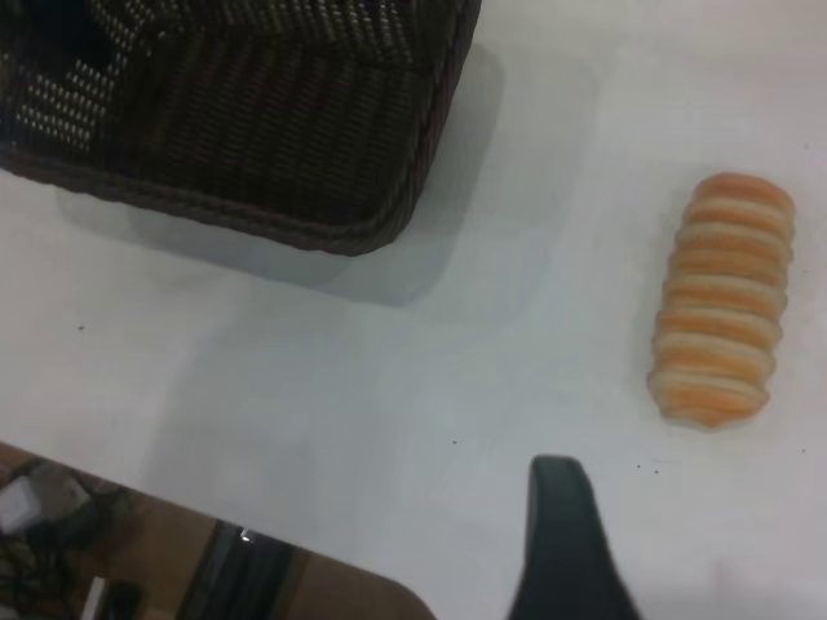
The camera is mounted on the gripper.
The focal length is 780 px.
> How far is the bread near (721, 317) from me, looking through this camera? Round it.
Maybe 43 cm.
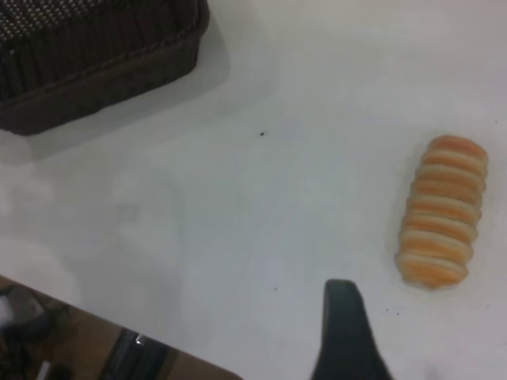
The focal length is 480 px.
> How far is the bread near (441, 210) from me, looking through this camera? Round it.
Maybe 43 cm.
